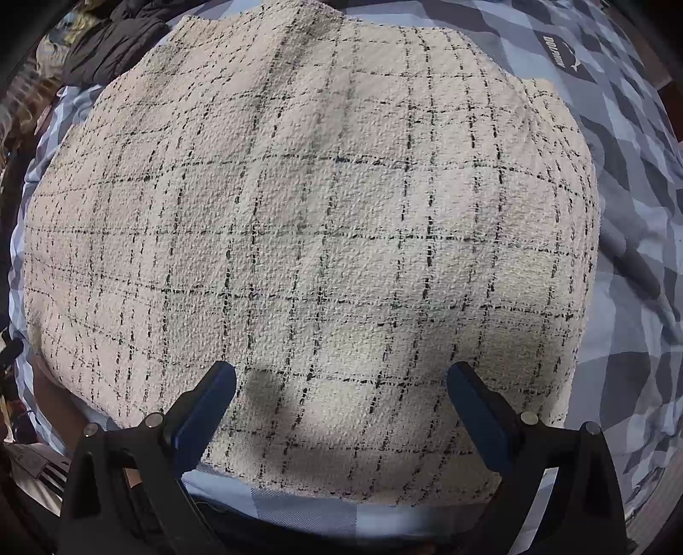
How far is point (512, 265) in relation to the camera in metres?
0.114

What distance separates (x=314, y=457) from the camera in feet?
0.411

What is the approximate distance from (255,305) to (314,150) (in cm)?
8.4

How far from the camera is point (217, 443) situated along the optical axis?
0.128m

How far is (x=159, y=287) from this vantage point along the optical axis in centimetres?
13.1

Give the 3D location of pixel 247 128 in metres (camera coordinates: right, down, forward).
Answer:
(-0.054, -0.093, 0.124)

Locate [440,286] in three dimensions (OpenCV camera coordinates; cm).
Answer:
(4.6, -0.2, 11.8)

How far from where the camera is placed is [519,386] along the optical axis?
114 mm

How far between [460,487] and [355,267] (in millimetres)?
151

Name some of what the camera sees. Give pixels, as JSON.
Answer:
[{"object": "sheet", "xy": [640, 214]}]

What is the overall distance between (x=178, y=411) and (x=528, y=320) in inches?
6.33

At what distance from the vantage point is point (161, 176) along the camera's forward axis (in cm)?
13.1

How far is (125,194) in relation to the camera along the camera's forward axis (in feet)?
0.436

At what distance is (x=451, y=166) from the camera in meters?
0.116

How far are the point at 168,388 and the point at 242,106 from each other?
181 mm
